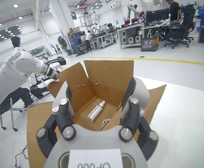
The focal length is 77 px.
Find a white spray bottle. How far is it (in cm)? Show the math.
Position in the image: (96, 111)
Edge pixels: (89, 119), (104, 101)
Size in the image = sqrt((104 - 89)^2 + (119 - 101)^2) = 23 px
Actual size ≈ 13.8 cm
Distance from the camera = focal length * actual size / size in the image = 77 * 13.8 / 23 = 46.2 cm
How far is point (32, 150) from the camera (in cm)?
15.6
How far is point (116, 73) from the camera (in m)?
0.325
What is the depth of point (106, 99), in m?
0.491
